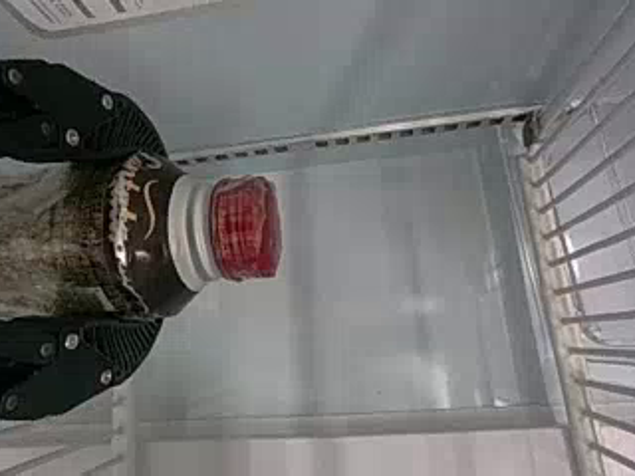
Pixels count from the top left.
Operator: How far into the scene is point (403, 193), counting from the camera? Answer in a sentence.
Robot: From the viewpoint of this photo, point (403, 193) is 30.7 cm away.
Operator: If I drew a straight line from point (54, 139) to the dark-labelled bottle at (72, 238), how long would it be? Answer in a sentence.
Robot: distance from point (54, 139) to the dark-labelled bottle at (72, 238) is roughly 3.2 cm
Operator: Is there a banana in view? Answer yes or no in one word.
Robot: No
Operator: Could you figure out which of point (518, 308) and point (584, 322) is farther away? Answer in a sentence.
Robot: Of point (518, 308) and point (584, 322), the one sitting further away is point (518, 308).
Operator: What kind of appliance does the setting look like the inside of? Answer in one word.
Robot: Fridge
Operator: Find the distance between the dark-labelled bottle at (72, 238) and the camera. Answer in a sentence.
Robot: The dark-labelled bottle at (72, 238) lies at roughly 13.4 cm from the camera.
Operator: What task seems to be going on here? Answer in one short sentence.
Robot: A gripper is holding a bottle to move it into or out of a fridge.
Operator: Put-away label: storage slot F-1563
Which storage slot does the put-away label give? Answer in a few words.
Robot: Slot F-1563
